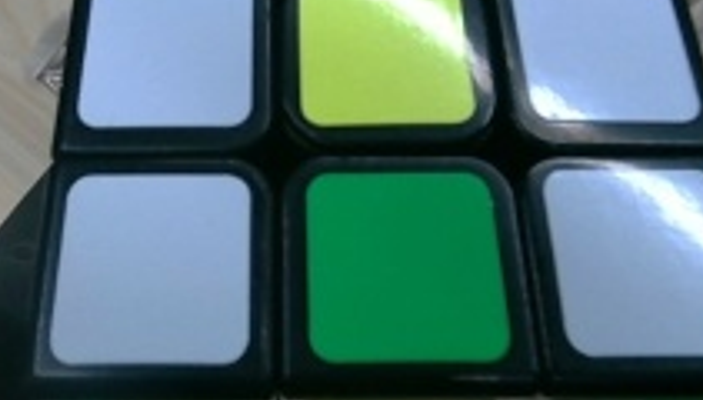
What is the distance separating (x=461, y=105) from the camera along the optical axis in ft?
0.249

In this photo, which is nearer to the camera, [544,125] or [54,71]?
[544,125]

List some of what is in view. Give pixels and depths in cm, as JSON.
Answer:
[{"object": "cube", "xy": [388, 91], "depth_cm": 7.6}]

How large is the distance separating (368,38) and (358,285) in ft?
0.089

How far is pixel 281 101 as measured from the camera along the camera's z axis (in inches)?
2.96

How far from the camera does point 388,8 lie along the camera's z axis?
7.9 centimetres

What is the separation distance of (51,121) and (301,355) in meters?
0.293

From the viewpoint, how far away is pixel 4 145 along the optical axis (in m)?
0.315

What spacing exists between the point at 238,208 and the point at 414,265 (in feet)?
0.058

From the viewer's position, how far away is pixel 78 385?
6.4 cm

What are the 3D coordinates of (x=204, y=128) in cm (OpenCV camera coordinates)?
(-1.5, -0.7, 7.3)

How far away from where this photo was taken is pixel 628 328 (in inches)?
2.72

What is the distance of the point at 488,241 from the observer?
0.071 metres

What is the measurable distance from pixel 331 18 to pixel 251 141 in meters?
0.017

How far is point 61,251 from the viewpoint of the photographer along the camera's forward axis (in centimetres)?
6.7

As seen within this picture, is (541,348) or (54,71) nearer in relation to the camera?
(541,348)

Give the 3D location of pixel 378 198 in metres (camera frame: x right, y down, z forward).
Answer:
(0.002, 0.000, 0.072)
